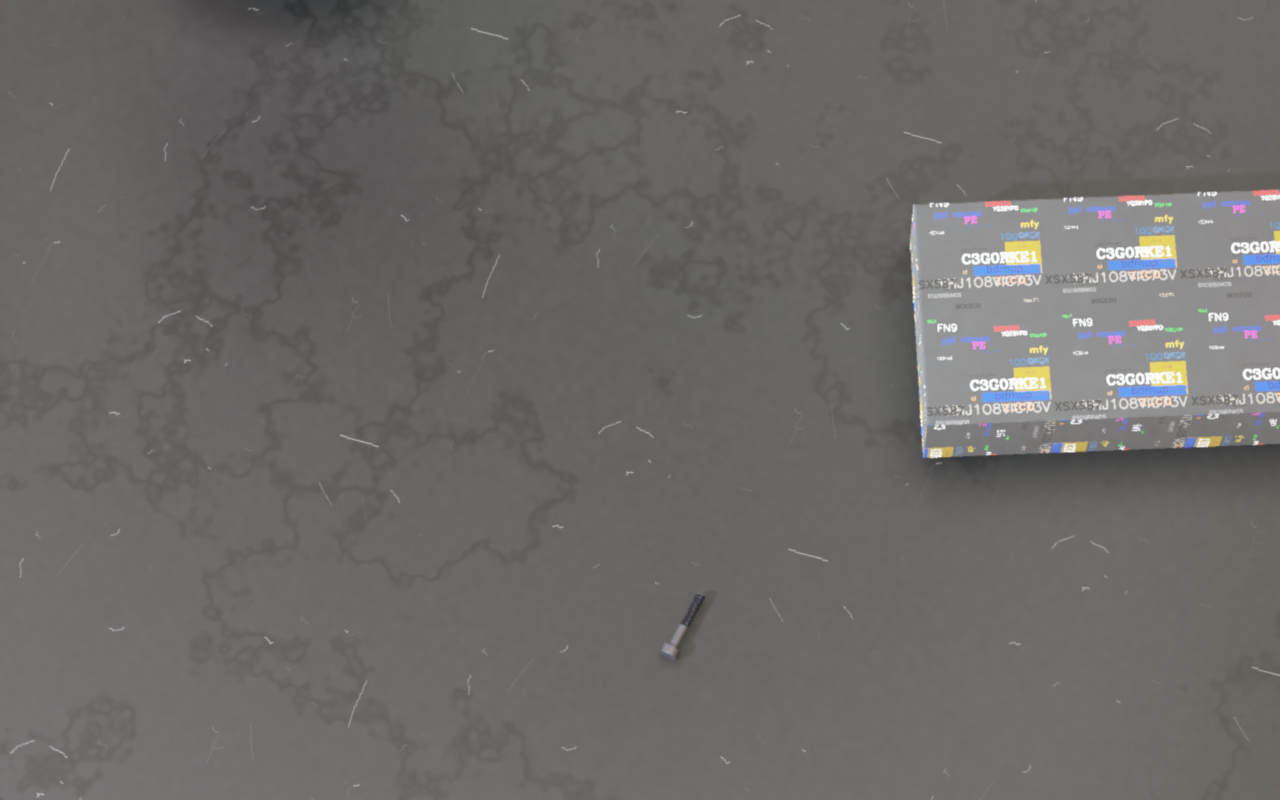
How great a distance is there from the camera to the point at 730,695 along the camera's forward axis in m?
1.36

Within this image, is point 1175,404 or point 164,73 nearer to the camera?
point 1175,404

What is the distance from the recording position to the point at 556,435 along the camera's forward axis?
1.40m

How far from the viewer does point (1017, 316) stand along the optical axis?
1.37 meters

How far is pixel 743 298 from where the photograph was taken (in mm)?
1417

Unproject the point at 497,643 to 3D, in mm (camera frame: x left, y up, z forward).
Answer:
(54, -92, 1373)

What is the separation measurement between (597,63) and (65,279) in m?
0.23

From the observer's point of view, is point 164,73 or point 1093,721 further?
point 164,73

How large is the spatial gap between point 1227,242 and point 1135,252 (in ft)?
0.12

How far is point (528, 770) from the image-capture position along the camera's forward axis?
1.36m

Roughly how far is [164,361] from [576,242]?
0.17 meters

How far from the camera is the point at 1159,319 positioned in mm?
1367

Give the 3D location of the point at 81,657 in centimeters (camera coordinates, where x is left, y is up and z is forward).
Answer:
(21.2, -9.8, 137.7)

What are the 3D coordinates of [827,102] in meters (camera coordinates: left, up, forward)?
(-0.075, 0.119, 1.444)

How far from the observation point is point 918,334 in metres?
1.39

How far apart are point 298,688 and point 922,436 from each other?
257 millimetres

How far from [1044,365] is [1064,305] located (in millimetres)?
26

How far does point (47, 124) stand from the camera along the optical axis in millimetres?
1452

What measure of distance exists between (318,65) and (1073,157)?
0.998 ft

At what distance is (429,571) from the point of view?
1.38 metres
